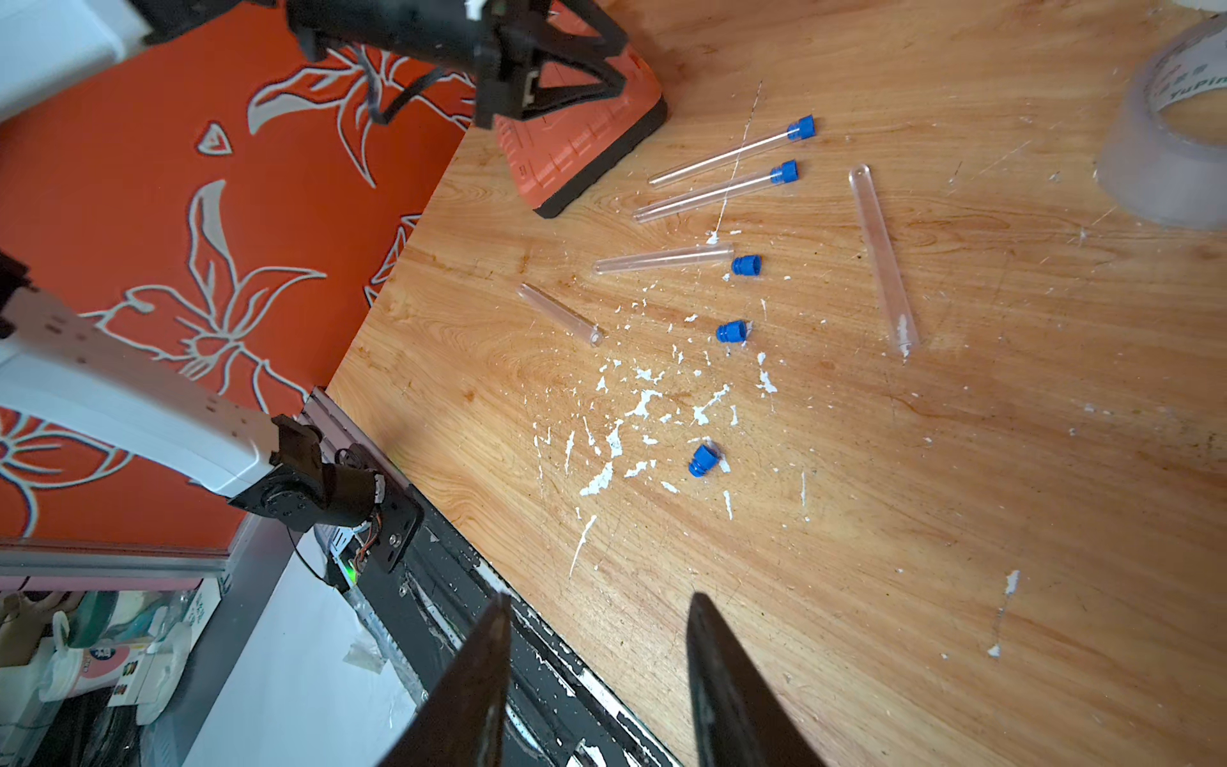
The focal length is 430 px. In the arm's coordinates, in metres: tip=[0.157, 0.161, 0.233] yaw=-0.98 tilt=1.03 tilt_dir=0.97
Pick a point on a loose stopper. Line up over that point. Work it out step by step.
Loose stopper: at (747, 266)
Spot straight below the gripper: (791, 608)
Gap right in the picture ~ 0.009 m, after correcting for the viewing angle (in raw pixels, the point is left of the landing spot)
Gap up in the picture ~ 0.235 m
Picture right, in the arm's axes = (cos(yaw), sin(yaw)) = (cos(-0.98), sin(-0.98)) = (0.557, -0.830)
Picture up, in the arm's axes = (-sin(yaw), cos(yaw)) = (0.830, 0.557)
Move = gap right * picture right + gap up * picture up = 0.009 * (0.557, -0.830) + 0.235 * (0.830, 0.557) = (0.200, 0.123) m
Target = tip + move = (0.157, 0.161) + (0.200, 0.123) = (0.357, 0.284) m
Distance to move = sqrt(0.200**2 + 0.123**2) = 0.235 m
Lined up to begin with (within 0.02 m)? 0.235 >= 0.02, so no
